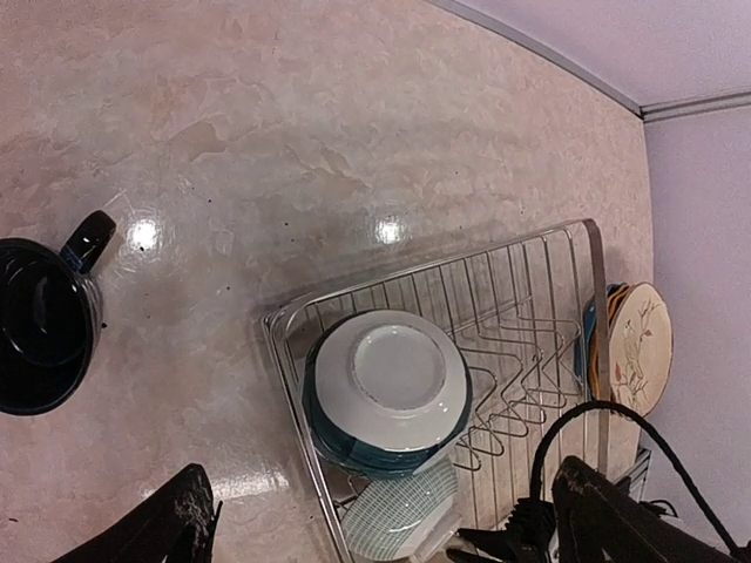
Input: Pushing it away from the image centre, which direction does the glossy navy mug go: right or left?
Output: left
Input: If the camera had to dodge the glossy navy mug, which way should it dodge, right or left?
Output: right
